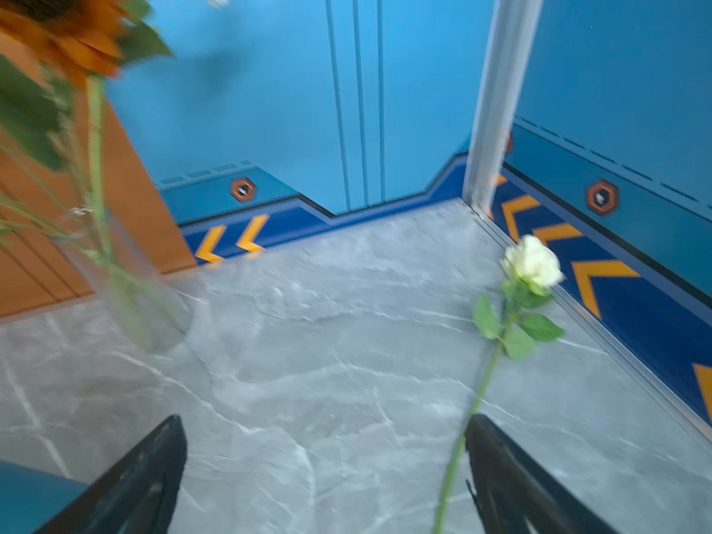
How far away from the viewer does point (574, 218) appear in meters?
0.475

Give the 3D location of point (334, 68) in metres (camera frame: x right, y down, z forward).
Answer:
(-0.034, -0.280, 0.442)

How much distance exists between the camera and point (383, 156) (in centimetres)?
55.7

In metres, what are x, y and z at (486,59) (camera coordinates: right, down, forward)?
(0.209, -0.317, 0.503)

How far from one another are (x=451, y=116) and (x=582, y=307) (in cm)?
35.6

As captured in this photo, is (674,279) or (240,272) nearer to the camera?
(674,279)

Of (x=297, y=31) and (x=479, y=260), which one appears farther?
(x=479, y=260)

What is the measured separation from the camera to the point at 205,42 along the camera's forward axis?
0.374 metres

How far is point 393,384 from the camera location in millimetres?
375

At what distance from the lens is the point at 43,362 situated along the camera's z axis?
0.420 m

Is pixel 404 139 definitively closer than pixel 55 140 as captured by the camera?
No

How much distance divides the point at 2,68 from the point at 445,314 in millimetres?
481

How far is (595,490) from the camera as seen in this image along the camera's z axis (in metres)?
0.302

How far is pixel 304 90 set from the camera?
0.447 meters

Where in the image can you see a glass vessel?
[140,300]

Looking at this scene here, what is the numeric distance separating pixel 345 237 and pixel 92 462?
0.461 m

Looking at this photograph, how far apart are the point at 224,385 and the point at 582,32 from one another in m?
0.618

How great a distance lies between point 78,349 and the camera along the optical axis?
0.434 m
